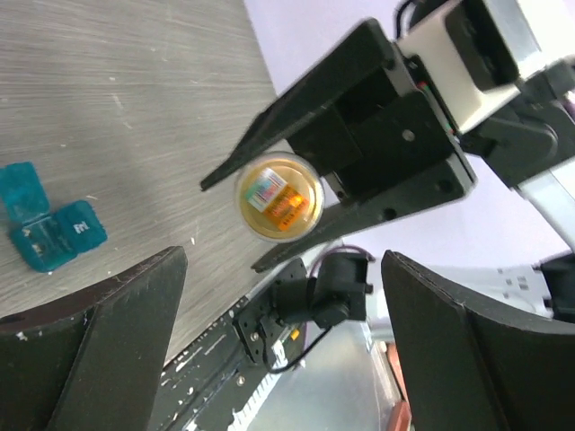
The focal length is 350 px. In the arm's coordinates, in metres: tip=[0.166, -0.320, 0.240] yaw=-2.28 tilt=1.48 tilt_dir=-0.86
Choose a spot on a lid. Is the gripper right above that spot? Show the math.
Lid: at (278, 188)
Going straight down, the gripper lands at: (22, 318)
Offset right in the picture ≈ -0.005 m (as if seen from straight overhead; perspective puts the point's pixel right of the landing spot)
Offset up in the picture ≈ 0.031 m
Picture right, in the arm's axes = (cos(yaw), sin(yaw)) = (cos(-2.28), sin(-2.28)) = (-0.651, -0.759)
Picture up, in the arm's axes = (-sin(yaw), cos(yaw)) = (0.759, -0.651)
Move = offset right · picture right + offset up · picture up = -0.005 · (-0.651, -0.759) + 0.031 · (0.759, -0.651) = (0.027, -0.016) m
Goal = tip + move = (0.166, -0.320) + (0.027, -0.016) = (0.193, -0.336) m
Length of the move = √(0.027² + (-0.016)²) = 0.031 m
Lined up (within 0.02 m)? 0.031 ≥ 0.02, so no
